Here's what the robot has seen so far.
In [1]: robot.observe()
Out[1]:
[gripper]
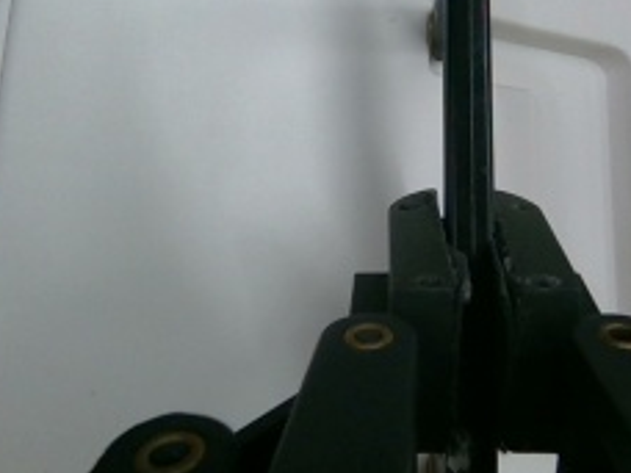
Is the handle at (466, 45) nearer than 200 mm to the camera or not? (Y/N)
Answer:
Y
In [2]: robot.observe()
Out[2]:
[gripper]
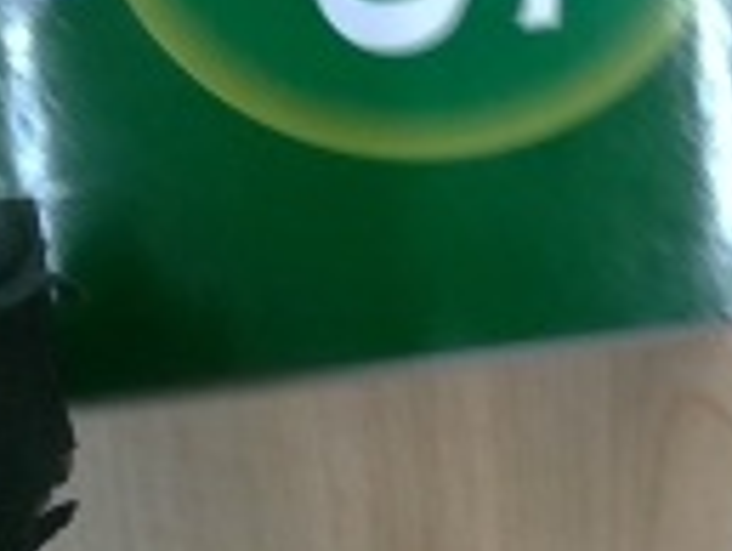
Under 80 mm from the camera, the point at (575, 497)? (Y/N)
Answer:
N
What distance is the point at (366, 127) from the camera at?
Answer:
The depth of the point at (366, 127) is 100 mm.
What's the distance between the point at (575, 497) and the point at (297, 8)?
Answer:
The distance from the point at (575, 497) to the point at (297, 8) is 93 mm.
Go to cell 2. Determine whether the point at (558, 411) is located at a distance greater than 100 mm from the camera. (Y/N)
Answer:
Y
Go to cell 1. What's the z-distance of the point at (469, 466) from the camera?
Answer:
The point at (469, 466) lies at roughly 84 mm from the camera.
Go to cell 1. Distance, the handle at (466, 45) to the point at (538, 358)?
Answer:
The distance separating the handle at (466, 45) and the point at (538, 358) is roughly 51 mm.
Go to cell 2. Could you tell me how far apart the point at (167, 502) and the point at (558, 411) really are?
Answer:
A string stretched from the point at (167, 502) to the point at (558, 411) would measure 54 mm.
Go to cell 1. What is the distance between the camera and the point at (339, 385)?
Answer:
Relative to the camera, the point at (339, 385) sits at a depth of 65 mm.
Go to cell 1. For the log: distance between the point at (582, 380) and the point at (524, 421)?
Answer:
distance from the point at (582, 380) to the point at (524, 421) is roughly 14 mm
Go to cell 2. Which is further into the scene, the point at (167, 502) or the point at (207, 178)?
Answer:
Given the point at (167, 502) and the point at (207, 178), the farther one from the lens is the point at (167, 502).
